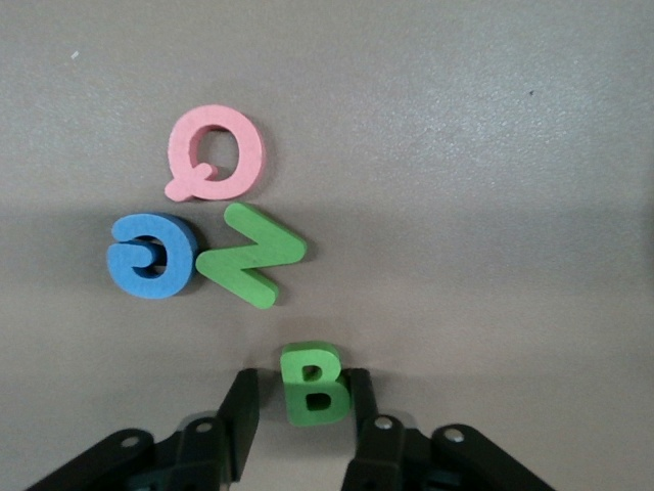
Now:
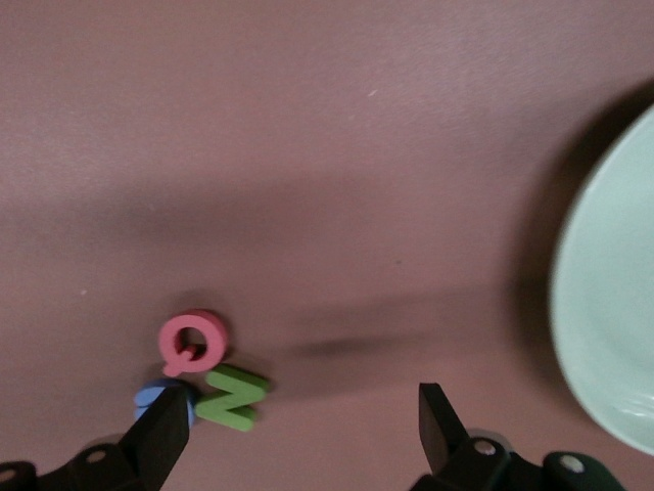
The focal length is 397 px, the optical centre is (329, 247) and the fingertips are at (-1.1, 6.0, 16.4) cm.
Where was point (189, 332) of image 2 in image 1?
[215, 142]
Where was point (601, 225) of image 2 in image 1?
out of view
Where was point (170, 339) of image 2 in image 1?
[186, 139]
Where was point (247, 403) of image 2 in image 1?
[277, 263]
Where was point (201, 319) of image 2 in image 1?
[239, 116]
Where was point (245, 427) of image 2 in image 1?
[264, 302]
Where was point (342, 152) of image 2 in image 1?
out of view
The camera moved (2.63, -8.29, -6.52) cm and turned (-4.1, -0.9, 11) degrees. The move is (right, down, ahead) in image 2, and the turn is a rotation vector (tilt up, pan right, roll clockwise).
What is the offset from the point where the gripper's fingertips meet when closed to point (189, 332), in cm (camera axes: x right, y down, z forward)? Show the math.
In image 1: (215, 142)
Lens distortion: small
With the camera's turn undone = (215, 142) rotated by (4.1, 0.9, -11) degrees = (199, 135)
Parallax in y = 135 − 332 = -197 px
Pixels from centre = 135 − 247 = -112 px
Depth = (focal length × move down − pixels from centre × move ahead) / parallax = (397 × (-8.29) − (-112) × (-6.52)) / (-197) = (-3291.13 − 730.24) / (-197) = -4021.37 / (-197) = 20.4 cm
Right of the camera = (x − centre x) × depth / focal length = (189 − 329) × 20.4 / 397 = -7.2 cm
Down from the camera = (y − centre y) × depth / focal length = (332 − 247) × 20.4 / 397 = 4.4 cm
From the fingertips = (right, down, depth) − fingertips = (-7.2, 4.4, 20.4) − (-1.1, 6.0, 16.4) = (-6.1, -1.6, 4.0) cm
Between the fingers? no
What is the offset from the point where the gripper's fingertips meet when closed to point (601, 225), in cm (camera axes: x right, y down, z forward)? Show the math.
In image 1: out of view, so can't triangulate
Depth ≈ 18.7 cm
Right of the camera ≈ 13.0 cm
Down from the camera ≈ -1.0 cm
From the fingertips = (right, down, depth) − fingertips = (13.0, -1.0, 18.7) − (-1.1, 6.0, 16.4) = (14.1, -7.0, 2.3) cm
Between the fingers? no
